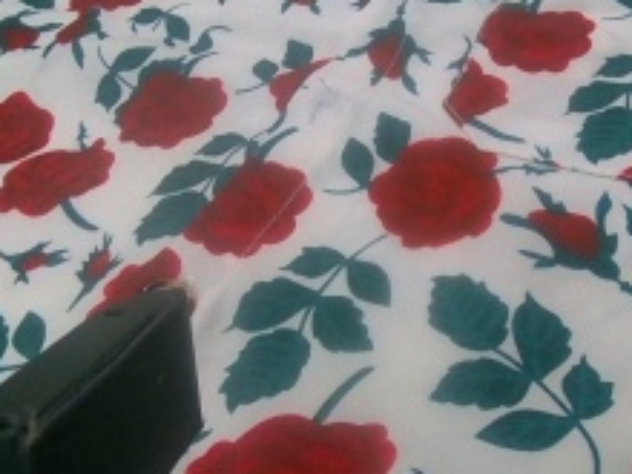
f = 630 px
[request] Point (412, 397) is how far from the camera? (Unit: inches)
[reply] Around 4.6 in.
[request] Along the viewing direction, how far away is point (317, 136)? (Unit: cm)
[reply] Around 17.2 cm.
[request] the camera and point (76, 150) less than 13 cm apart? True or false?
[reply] False.
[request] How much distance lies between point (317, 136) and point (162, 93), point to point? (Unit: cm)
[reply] Around 5.8 cm.
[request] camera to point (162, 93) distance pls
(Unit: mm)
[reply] Around 203 mm.
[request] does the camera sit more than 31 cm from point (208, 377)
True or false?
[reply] False.
